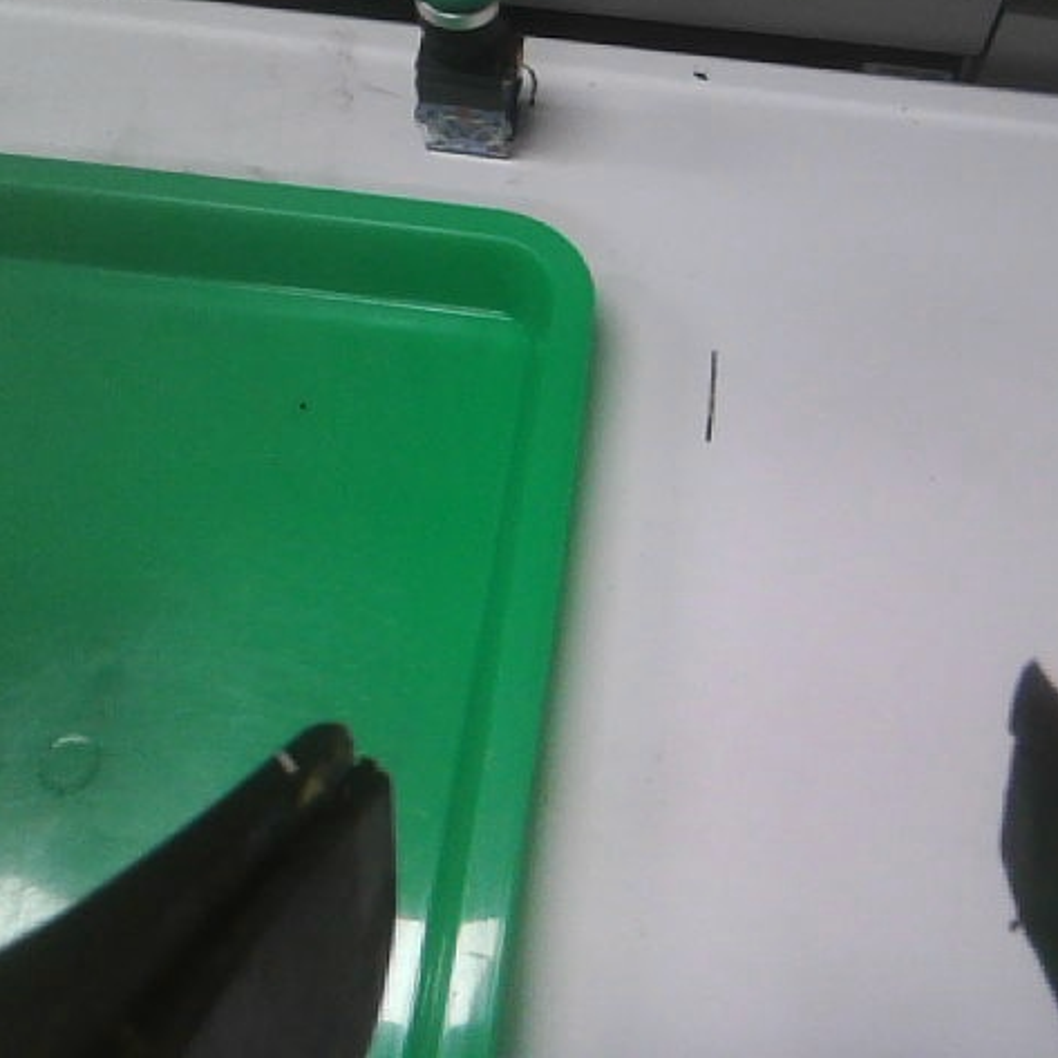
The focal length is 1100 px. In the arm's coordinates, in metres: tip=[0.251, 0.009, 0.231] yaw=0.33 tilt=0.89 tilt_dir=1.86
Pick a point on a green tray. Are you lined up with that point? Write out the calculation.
Green tray: pixel (269, 419)
Going straight down, the gripper lands at: (658, 1007)
Offset right in the picture ≈ -0.126 m
Offset up in the picture ≈ 0.174 m
Picture right, in the arm's axes = (cos(yaw), sin(yaw)) = (cos(0.33), sin(0.33)) = (0.946, 0.324)
Picture up, in the arm's axes = (-sin(yaw), cos(yaw)) = (-0.324, 0.946)
Move = offset right × picture right + offset up × picture up = -0.126 × (0.946, 0.324) + 0.174 × (-0.324, 0.946) = (-0.176, 0.124) m
Goal = tip + move = (0.251, 0.009) + (-0.176, 0.124) = (0.075, 0.133) m
Length of the move = √((-0.176)² + 0.124²) = 0.215 m
Lined up (within 0.02 m)? 0.215 ≥ 0.02, so no
